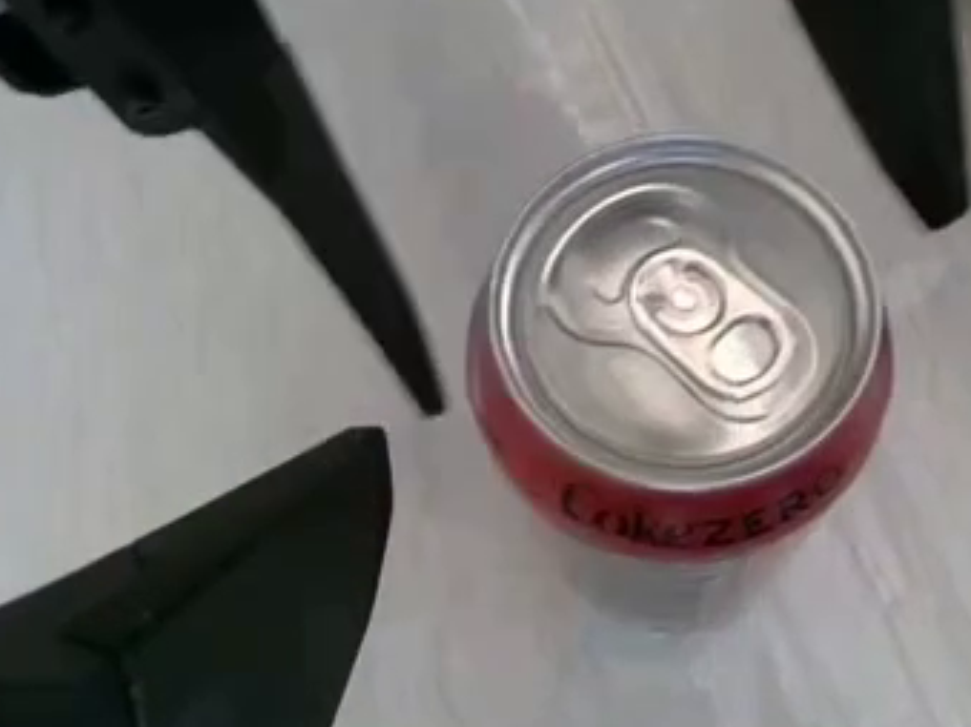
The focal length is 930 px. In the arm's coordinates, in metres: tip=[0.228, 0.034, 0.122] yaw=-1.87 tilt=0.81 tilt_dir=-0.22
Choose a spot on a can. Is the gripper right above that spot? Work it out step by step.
Can: at (677, 350)
Going straight down, the gripper lands at: (708, 489)
Offset right in the picture: about -0.004 m
Offset up in the picture: about 0.019 m
Picture right, in the arm's axes = (cos(yaw), sin(yaw)) = (cos(-1.87), sin(-1.87)) = (-0.295, -0.956)
Picture up, in the arm's axes = (-sin(yaw), cos(yaw)) = (0.956, -0.295)
Move = offset right * picture right + offset up * picture up = -0.004 * (-0.295, -0.956) + 0.019 * (0.956, -0.295) = (0.019, -0.002) m
Goal = tip + move = (0.228, 0.034) + (0.019, -0.002) = (0.247, 0.032) m
Distance to move = sqrt(0.019^2 + (-0.002)^2) = 0.019 m
Lined up (within 0.02 m)? 0.019 < 0.02, so yes
